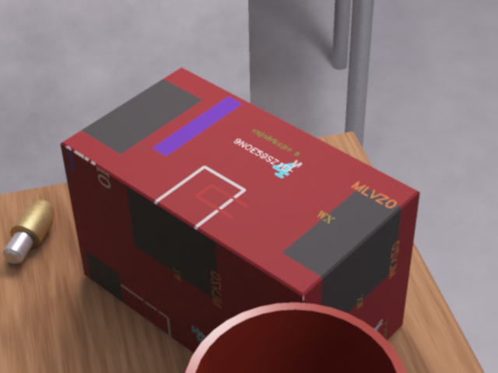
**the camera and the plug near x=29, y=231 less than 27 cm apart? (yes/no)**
No.

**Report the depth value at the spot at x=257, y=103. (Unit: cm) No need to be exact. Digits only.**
176

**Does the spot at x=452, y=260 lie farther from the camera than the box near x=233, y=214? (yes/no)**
Yes.

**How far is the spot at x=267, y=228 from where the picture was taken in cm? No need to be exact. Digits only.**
37

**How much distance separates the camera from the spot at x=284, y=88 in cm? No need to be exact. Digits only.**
179

